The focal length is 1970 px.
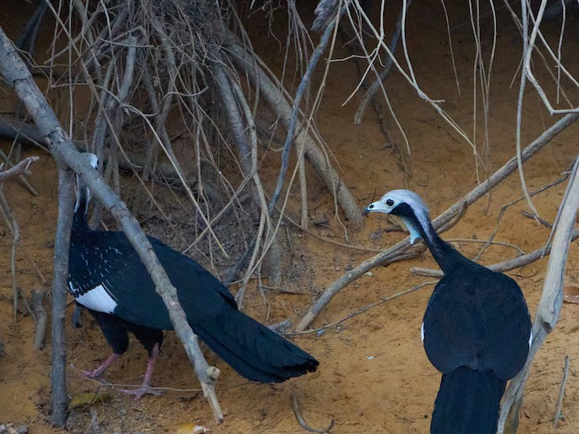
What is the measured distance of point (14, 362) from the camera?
9.20 m

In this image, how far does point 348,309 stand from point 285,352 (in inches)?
76.8

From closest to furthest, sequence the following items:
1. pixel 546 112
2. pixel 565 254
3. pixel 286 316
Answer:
pixel 565 254
pixel 286 316
pixel 546 112

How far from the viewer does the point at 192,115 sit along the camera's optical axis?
1039 cm

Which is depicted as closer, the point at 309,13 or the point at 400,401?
the point at 400,401

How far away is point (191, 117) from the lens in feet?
37.3

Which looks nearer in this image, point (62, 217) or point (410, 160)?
point (62, 217)

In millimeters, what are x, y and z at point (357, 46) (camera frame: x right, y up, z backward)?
(434, 1084, -12462)

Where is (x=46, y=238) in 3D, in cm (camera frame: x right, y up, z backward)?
(-130, -12, -1057)

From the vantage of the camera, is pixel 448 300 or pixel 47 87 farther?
pixel 47 87

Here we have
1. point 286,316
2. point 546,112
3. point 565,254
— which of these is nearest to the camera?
point 565,254

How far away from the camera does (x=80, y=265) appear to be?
929 cm

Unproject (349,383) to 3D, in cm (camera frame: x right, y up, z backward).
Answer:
(28, -77, -909)

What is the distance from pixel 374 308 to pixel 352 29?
2.90 m

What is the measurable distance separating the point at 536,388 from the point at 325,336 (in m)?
1.63

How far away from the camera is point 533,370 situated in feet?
29.1

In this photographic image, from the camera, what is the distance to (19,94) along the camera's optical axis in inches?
312

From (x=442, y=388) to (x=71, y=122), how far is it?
3154 millimetres

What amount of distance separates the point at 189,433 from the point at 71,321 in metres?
1.92

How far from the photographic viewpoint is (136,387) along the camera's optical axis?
9342mm

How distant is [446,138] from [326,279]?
1774mm

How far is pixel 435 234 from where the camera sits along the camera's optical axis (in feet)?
30.0

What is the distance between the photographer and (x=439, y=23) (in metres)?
13.1
